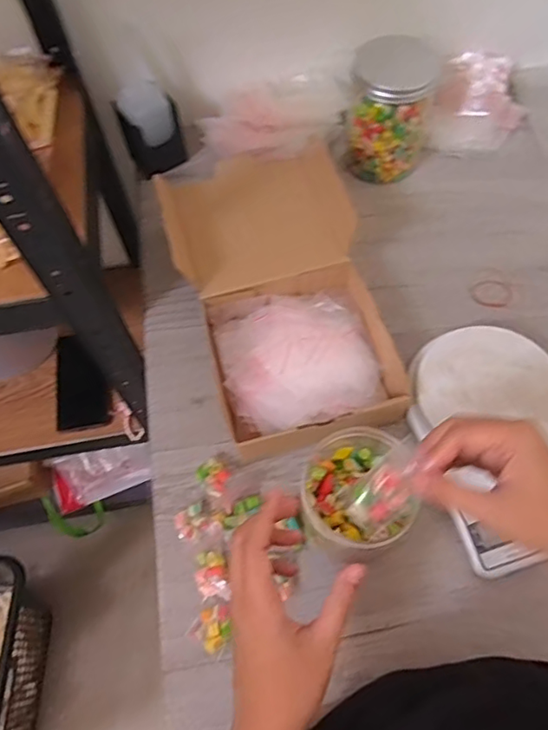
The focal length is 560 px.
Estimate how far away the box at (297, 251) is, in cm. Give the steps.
Edges: (234, 158), (323, 438)
Physical span ≈ 30.3 cm
Span in the image = √((323 − 234)² + (438 − 158)²) = 294 px
Distance from the camera = focal length × physical span / span in the image = 560 × 30.3 / 294 = 57.7 cm
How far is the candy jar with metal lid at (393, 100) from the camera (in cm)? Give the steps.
Edges: (401, 34), (371, 183)
Physical span ≈ 17.2 cm
Span in the image = √((401 − 371)² + (183 − 34)²) = 152 px
Distance from the camera = focal length × physical span / span in the image = 560 × 17.2 / 152 = 63.4 cm
